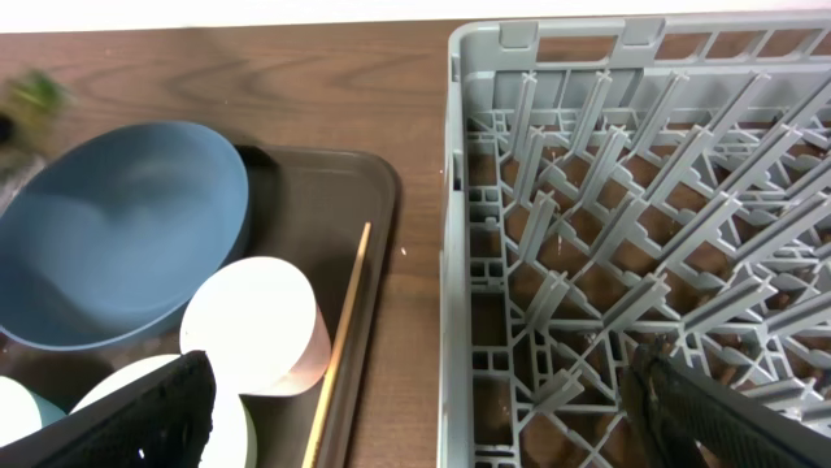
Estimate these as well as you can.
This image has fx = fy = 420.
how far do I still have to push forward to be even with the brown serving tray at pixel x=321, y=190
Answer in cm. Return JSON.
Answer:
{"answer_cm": 28.8}
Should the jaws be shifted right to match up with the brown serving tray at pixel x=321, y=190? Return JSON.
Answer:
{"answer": false}
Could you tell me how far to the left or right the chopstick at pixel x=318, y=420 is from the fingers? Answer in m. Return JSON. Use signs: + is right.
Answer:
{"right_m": -0.062}
